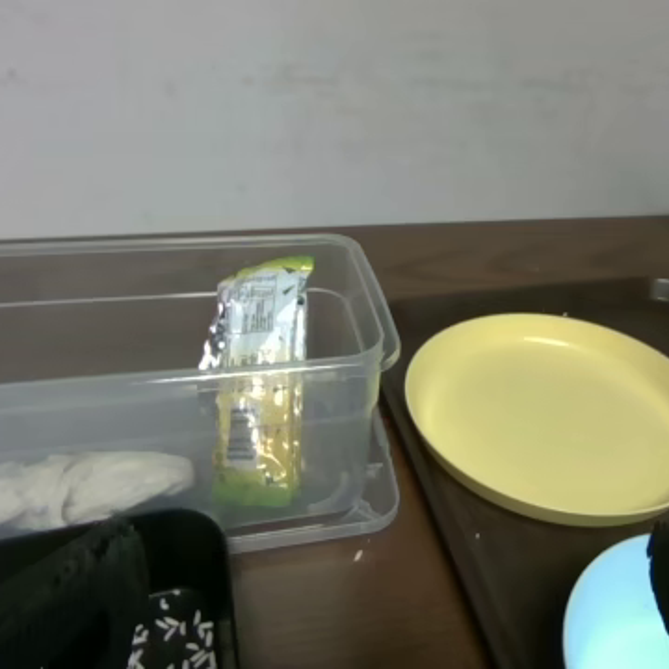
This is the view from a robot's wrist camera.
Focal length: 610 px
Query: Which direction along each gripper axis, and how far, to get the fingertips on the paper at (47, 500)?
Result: 0.146 m to the left, 0.101 m down, 0.125 m forward
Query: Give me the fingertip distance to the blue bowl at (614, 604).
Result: about 0.183 m
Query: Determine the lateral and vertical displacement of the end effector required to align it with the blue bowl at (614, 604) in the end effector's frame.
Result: 0.088 m to the right, 0.128 m down
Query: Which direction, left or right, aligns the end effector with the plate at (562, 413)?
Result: right
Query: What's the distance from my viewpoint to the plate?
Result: about 0.374 m
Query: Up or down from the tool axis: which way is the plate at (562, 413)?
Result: down
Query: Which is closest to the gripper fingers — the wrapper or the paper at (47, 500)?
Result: the wrapper
